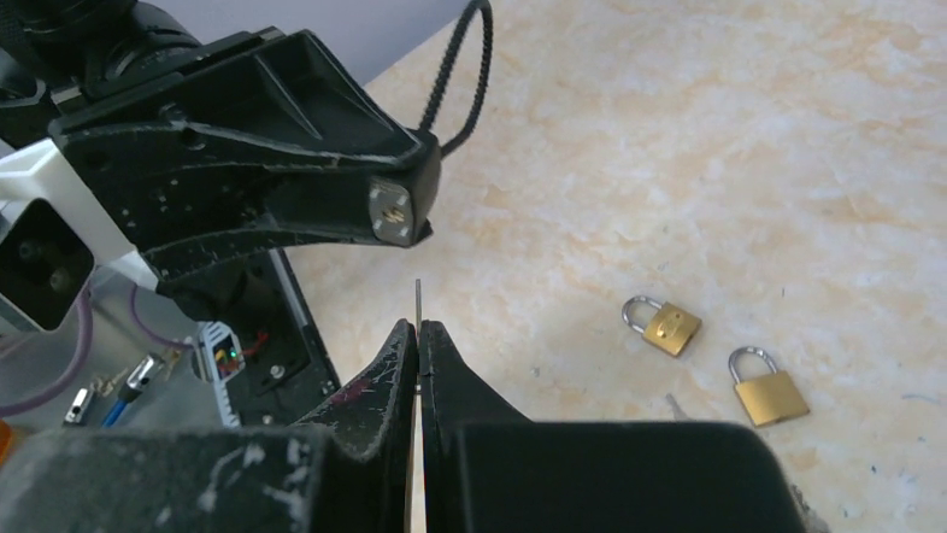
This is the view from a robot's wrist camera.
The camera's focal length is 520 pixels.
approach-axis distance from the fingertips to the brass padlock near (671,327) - 15 centimetres
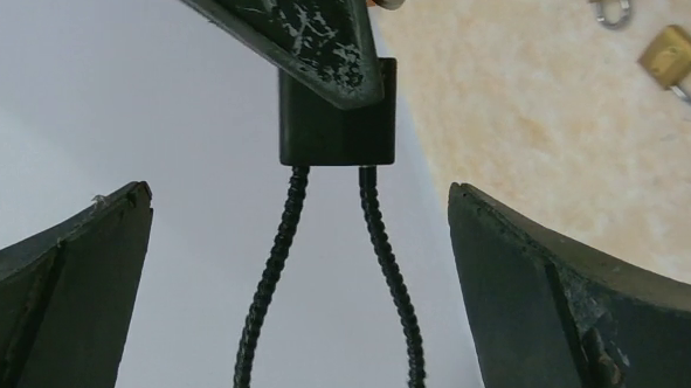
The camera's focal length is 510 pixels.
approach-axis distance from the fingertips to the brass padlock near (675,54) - 19 centimetres
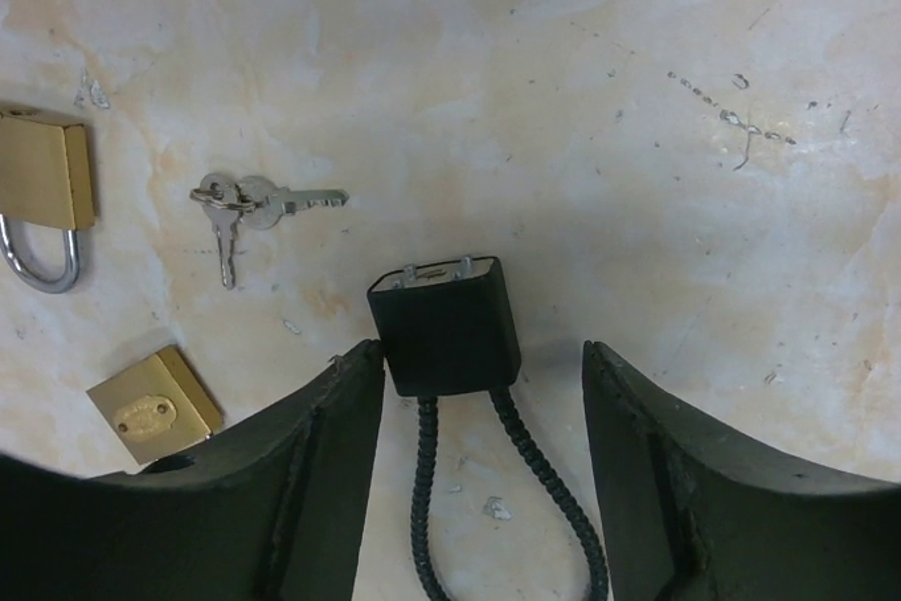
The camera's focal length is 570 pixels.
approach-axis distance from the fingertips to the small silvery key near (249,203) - 4 centimetres
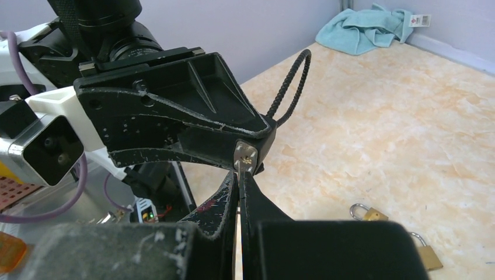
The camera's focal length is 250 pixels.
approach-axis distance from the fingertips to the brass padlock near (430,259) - 2 centimetres
